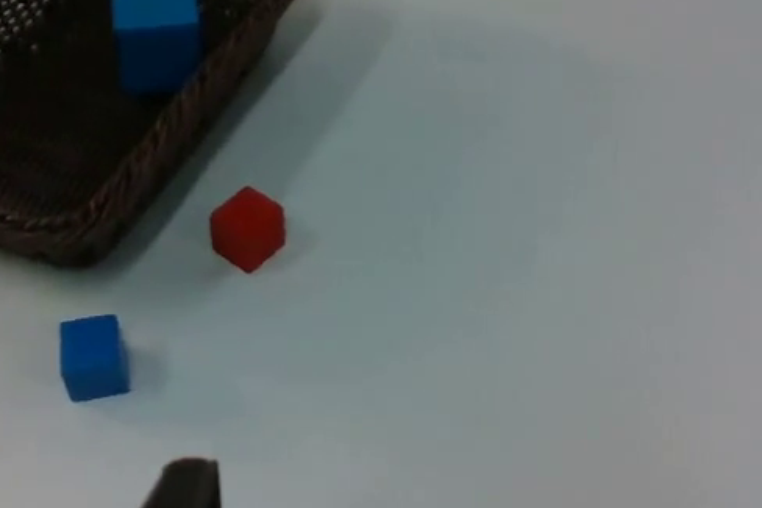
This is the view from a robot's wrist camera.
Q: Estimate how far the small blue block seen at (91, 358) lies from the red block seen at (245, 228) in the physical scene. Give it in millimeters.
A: About 109 mm, straight-line.
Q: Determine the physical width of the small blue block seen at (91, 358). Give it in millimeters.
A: About 33 mm across.
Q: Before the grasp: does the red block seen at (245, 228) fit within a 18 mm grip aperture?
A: Nope.
